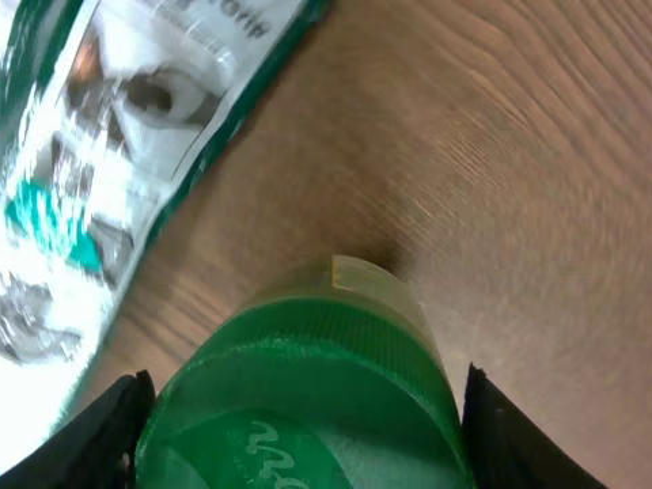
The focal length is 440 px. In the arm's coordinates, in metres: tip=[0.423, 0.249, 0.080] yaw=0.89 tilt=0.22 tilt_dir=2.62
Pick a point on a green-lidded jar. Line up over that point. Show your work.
Green-lidded jar: at (306, 405)
Going straight down, the gripper lands at: (294, 404)
Gap right in the picture ≈ 0.003 m
Gap up in the picture ≈ 0.009 m
Picture right, in the arm's axes = (cos(yaw), sin(yaw)) = (cos(0.89), sin(0.89)) = (0.629, 0.777)
Picture up, in the arm's axes = (-sin(yaw), cos(yaw)) = (-0.777, 0.629)
Move = gap right × picture right + gap up × picture up = 0.003 × (0.629, 0.777) + 0.009 × (-0.777, 0.629) = (-0.005, 0.008) m
Target = tip + move = (0.423, 0.249) + (-0.005, 0.008) = (0.418, 0.257) m
Distance to move = √((-0.005)² + 0.008²) = 0.009 m
Lined up to begin with (within 0.02 m)? 0.009 < 0.02, so yes
